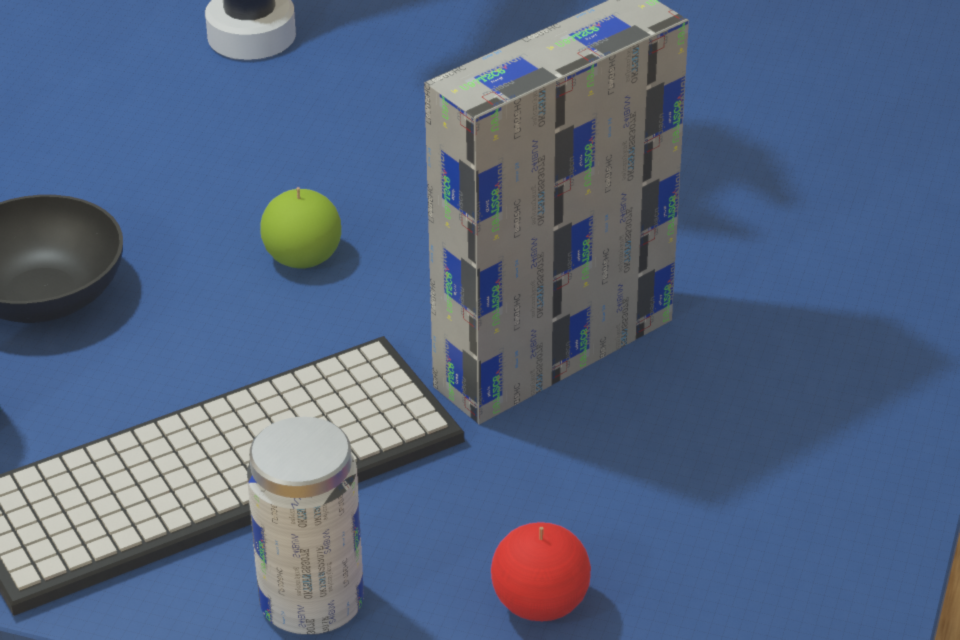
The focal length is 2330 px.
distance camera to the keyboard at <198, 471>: 171 cm
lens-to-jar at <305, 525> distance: 153 cm
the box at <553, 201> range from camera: 169 cm
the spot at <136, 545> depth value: 165 cm
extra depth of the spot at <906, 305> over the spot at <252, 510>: 32 cm
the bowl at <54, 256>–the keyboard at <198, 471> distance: 31 cm
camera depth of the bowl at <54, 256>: 192 cm
